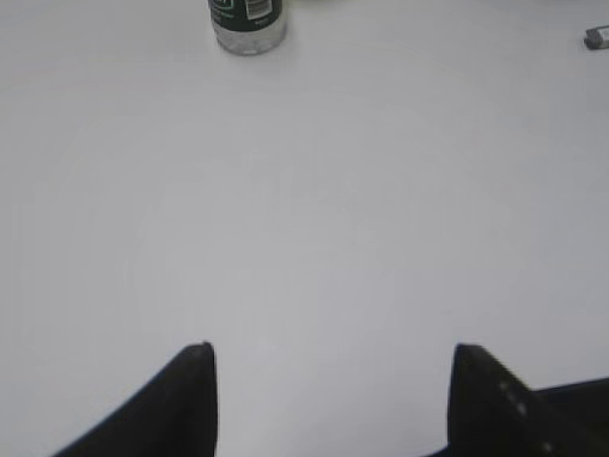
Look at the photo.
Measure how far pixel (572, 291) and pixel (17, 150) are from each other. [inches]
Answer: 14.9 inches
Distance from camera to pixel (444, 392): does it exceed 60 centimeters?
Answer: No
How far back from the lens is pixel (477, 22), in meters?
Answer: 0.488 meters
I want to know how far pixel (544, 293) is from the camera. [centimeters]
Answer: 35.1 centimeters
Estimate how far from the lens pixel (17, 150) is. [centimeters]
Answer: 41.8 centimeters
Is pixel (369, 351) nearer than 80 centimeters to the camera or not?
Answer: Yes
